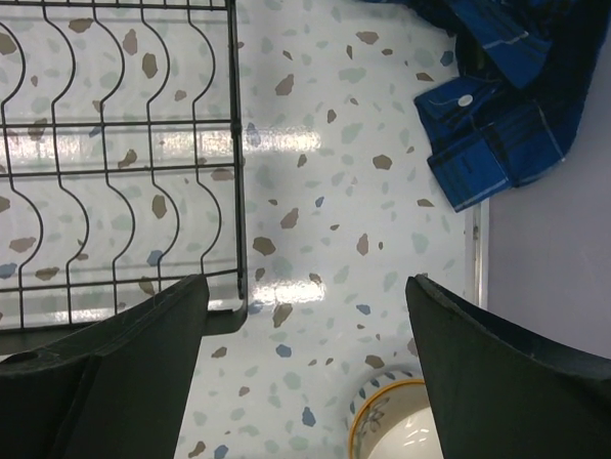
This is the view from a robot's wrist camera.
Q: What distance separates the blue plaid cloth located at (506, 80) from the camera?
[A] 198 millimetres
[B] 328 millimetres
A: [B]
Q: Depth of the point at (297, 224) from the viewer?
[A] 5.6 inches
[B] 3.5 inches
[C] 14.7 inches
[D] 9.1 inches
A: [C]
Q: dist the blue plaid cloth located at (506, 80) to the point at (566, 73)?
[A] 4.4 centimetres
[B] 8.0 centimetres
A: [A]
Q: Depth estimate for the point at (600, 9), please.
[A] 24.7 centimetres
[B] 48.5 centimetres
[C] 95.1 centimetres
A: [A]
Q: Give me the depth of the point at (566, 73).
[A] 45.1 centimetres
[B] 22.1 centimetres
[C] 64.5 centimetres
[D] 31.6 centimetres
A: [D]
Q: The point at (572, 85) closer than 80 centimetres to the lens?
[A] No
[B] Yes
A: [B]
